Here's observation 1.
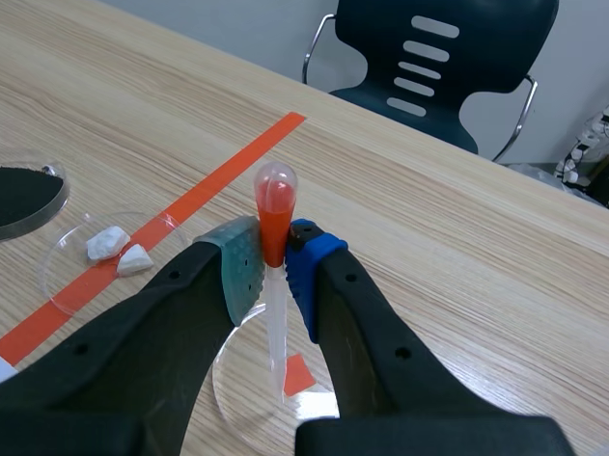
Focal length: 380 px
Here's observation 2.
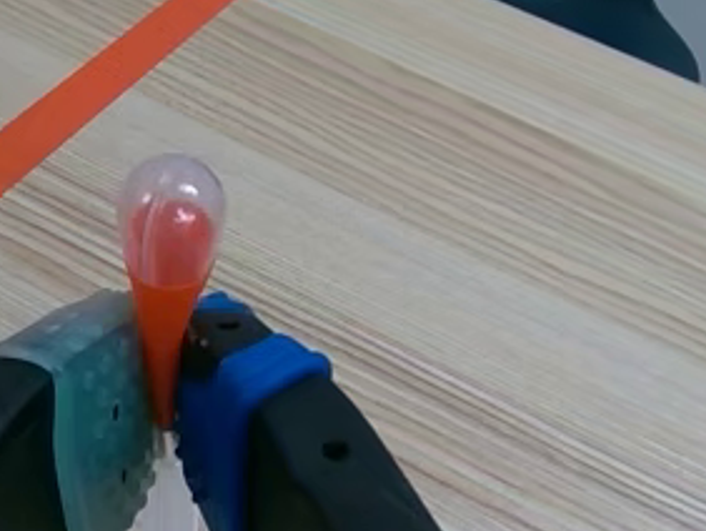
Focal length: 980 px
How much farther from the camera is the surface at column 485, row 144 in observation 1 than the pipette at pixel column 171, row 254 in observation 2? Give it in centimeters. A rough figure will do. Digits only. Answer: 118
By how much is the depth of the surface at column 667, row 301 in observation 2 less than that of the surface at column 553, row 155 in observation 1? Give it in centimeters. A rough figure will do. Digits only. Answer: 114
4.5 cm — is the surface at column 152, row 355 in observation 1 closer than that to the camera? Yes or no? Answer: No
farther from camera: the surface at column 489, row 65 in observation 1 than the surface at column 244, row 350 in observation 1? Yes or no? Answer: Yes
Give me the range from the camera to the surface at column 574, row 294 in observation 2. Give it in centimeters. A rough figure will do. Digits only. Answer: 32
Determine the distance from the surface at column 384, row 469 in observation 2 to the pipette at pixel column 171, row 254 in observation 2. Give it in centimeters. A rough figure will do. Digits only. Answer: 4
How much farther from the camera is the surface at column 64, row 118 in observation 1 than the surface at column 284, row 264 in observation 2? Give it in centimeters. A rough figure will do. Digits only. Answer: 5
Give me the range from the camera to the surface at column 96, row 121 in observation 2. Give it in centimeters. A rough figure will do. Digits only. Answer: 33
